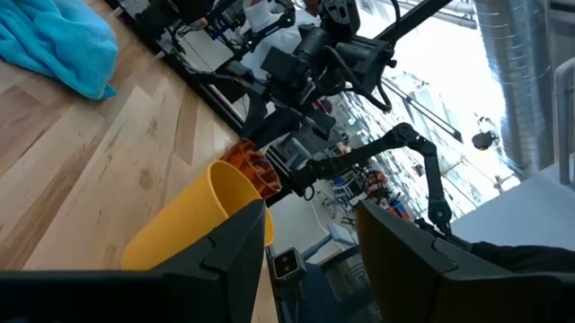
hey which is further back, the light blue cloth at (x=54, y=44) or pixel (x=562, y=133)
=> Pixel (x=562, y=133)
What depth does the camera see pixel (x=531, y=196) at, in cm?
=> 294.1 centimeters
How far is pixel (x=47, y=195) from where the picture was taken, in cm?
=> 24.1 centimeters
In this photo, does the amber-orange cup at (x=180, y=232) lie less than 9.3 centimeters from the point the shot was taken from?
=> Nope
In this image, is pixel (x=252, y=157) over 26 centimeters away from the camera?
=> Yep
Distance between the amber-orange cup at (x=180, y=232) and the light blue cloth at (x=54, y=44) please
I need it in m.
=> 0.265 meters
